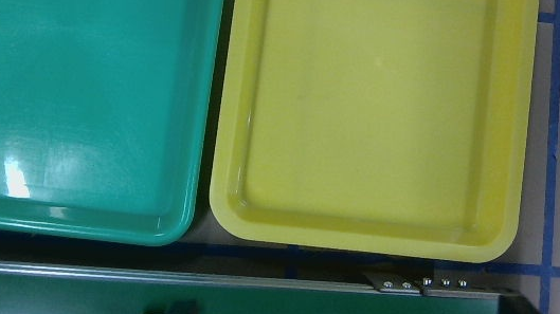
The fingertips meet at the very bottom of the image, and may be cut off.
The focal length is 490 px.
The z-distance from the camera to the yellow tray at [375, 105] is 442 mm.
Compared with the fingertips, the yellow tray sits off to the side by 47 mm to the right.
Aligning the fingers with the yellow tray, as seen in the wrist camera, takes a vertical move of 49 mm up.
